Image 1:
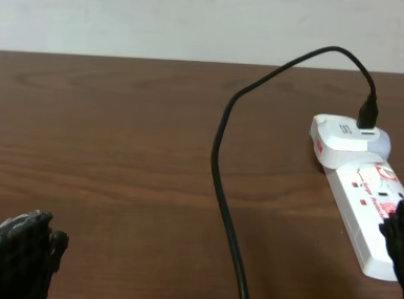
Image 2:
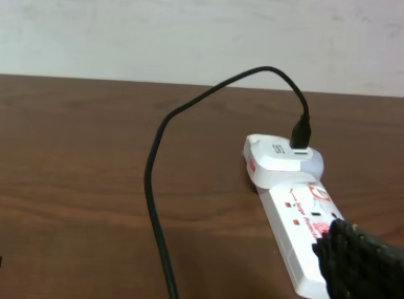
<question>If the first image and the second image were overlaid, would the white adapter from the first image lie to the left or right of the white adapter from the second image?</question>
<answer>right</answer>
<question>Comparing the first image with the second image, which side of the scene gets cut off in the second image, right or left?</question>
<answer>left</answer>
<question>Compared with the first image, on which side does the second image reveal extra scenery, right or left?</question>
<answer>right</answer>
